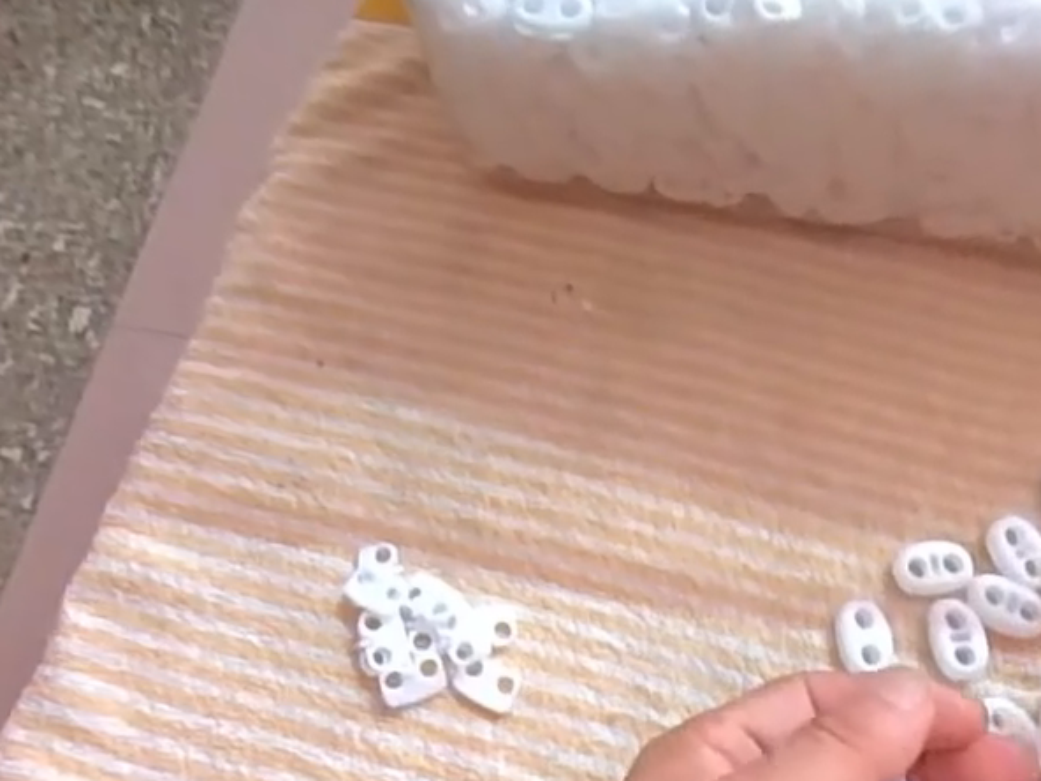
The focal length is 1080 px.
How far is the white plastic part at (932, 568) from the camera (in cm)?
31.5
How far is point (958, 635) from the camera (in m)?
0.303
